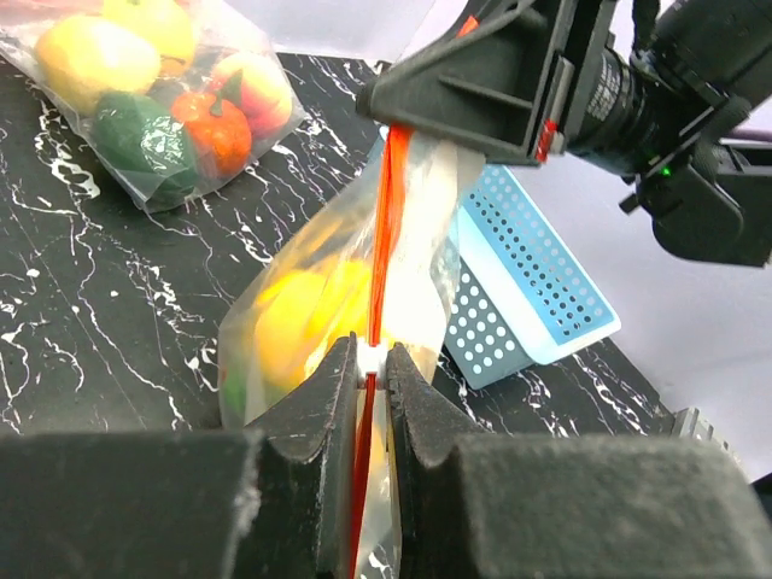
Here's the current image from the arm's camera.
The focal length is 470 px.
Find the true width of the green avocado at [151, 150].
5.8 centimeters.
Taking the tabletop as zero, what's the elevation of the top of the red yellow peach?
8.3 centimeters.
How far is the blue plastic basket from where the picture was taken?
61.0 centimeters.
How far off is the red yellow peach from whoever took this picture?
44.1 centimeters.
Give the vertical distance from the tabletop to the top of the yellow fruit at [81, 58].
7.0 centimeters.
